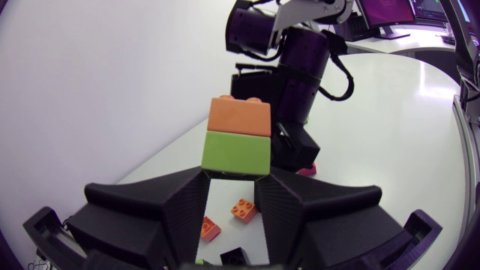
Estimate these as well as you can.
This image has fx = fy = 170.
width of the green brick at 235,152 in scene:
0.019 meters
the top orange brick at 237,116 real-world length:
0.032 meters
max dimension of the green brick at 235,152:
0.033 meters
